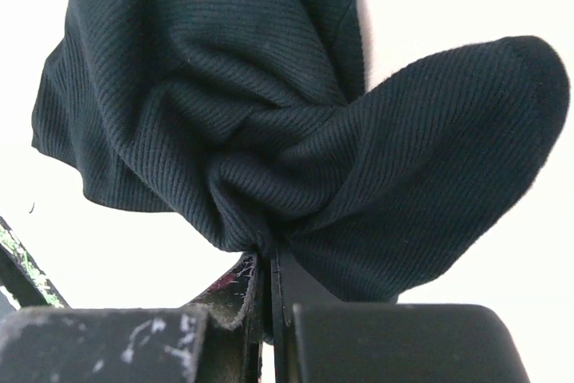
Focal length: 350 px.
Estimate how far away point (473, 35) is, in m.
0.120
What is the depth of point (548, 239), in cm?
13.5
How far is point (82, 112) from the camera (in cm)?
14.8
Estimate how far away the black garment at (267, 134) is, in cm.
14.2
